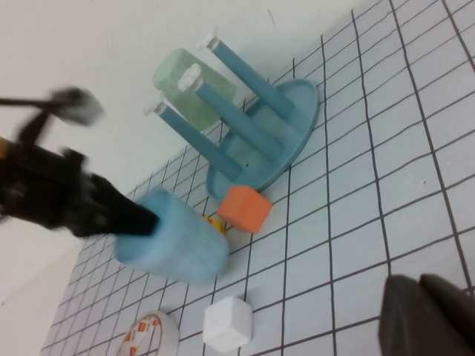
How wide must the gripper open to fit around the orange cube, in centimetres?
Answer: around 4.4 centimeters
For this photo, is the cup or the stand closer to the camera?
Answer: the cup
